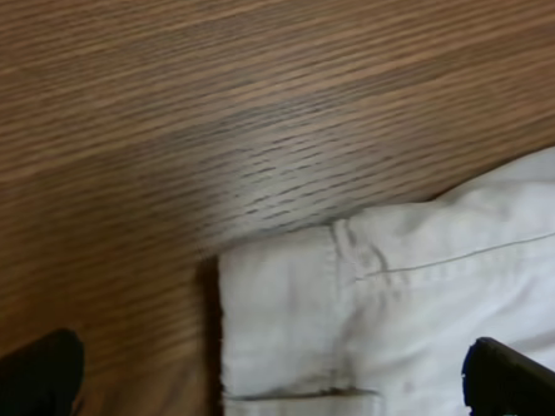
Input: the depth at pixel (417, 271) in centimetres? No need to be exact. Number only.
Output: 16
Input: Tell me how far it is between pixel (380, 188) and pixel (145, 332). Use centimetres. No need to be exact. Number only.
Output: 12
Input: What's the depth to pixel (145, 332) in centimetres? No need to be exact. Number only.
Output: 16
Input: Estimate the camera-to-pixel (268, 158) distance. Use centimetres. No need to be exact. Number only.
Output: 17
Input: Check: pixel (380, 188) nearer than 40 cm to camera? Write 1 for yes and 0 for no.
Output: 1
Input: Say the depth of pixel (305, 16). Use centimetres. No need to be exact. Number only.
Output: 18
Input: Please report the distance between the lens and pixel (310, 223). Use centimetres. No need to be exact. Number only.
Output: 18
